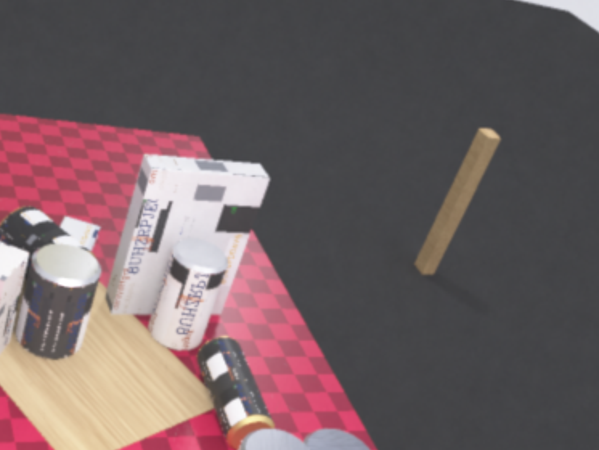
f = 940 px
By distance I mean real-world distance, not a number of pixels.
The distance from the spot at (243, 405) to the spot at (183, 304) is 0.148 meters.
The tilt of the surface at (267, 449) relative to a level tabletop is 0°.
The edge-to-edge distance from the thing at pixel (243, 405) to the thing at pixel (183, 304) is 0.026 meters.
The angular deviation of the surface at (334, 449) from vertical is 90°.
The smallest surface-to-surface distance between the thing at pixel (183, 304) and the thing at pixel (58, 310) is 0.086 meters.
